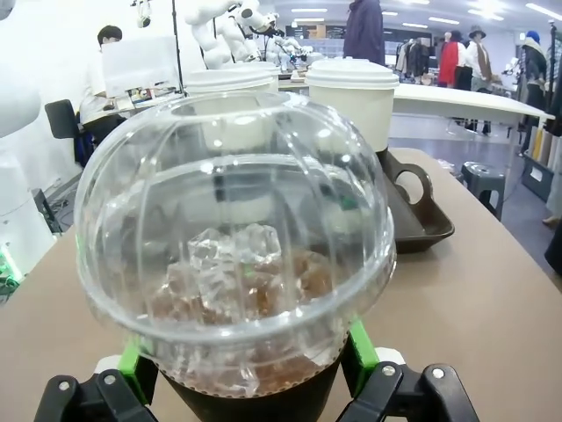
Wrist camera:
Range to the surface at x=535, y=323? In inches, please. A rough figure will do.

8 in

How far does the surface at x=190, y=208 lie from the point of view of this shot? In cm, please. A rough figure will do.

8 cm

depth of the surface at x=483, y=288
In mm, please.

248 mm

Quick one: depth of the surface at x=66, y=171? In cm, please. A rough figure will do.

287 cm

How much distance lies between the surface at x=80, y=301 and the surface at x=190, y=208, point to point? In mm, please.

270 mm

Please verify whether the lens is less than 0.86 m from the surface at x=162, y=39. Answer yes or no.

No

